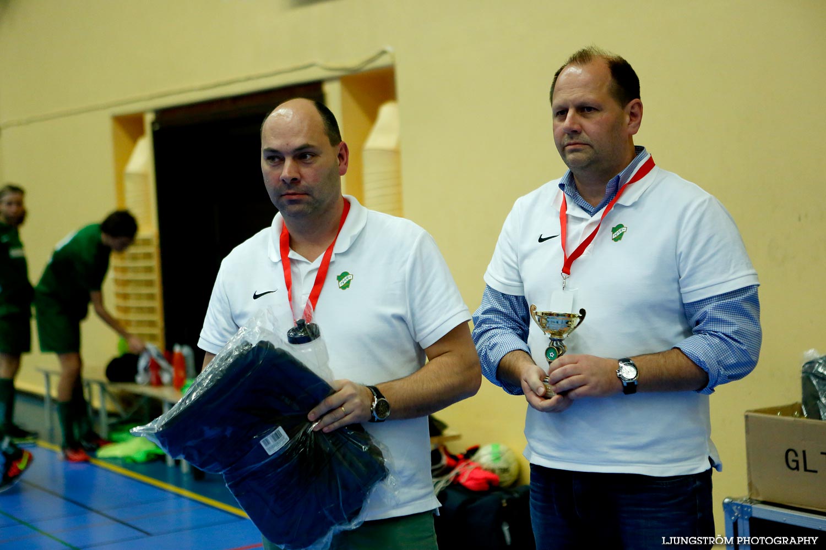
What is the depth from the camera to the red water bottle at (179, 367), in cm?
648.4
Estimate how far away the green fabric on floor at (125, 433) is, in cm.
700.0
